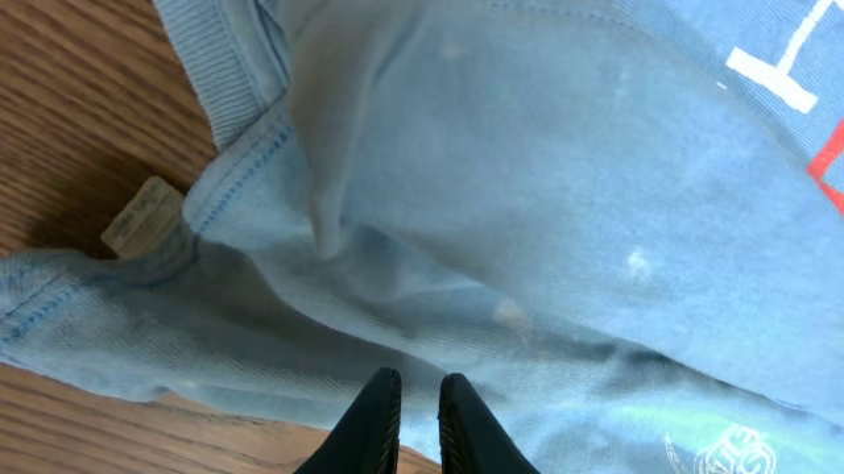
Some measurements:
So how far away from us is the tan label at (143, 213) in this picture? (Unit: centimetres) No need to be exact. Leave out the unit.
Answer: 12
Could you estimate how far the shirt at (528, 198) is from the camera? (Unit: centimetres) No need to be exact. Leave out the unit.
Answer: 12
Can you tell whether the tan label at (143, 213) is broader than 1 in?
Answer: No
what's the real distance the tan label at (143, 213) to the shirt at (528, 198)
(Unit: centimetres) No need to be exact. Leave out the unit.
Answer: 11
